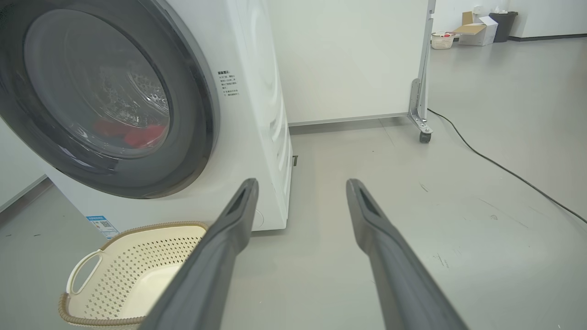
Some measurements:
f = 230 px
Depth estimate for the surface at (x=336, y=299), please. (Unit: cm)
43.7 cm
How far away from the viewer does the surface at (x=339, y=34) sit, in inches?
32.5 in
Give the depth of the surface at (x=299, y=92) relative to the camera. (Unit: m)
0.983 m
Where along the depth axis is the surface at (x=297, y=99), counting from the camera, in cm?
100.0 cm
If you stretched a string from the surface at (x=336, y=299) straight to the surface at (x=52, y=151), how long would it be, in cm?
67.2 cm
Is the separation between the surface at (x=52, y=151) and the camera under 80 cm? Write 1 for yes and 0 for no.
1
